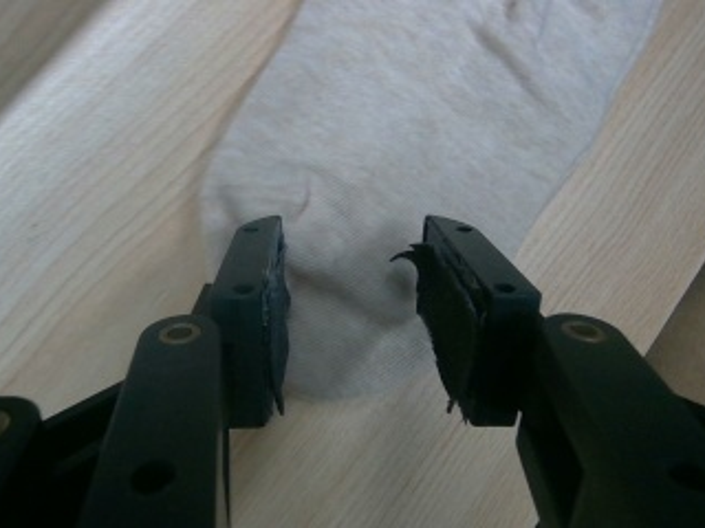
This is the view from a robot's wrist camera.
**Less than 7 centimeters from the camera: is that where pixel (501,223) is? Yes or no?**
No

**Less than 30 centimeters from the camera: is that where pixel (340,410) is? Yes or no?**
Yes

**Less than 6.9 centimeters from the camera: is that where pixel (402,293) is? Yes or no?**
No

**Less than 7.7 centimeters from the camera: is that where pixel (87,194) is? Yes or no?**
No

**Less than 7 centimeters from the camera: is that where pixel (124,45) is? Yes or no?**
No

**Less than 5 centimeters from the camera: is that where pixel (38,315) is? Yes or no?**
No

